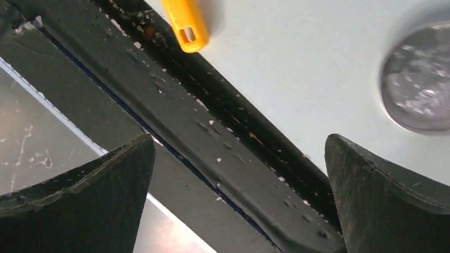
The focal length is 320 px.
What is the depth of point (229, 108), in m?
0.291
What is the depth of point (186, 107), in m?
0.290
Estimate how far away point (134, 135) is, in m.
0.310
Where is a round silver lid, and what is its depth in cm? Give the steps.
Pixel: (448, 67)
Edge pixels: (447, 21), (447, 133)
Size in pixels = 133 − 21 = 112 px
Real size ≈ 8.4 cm
Distance = focal length × real size ÷ size in pixels = 320 × 8.4 ÷ 112 = 24.0 cm
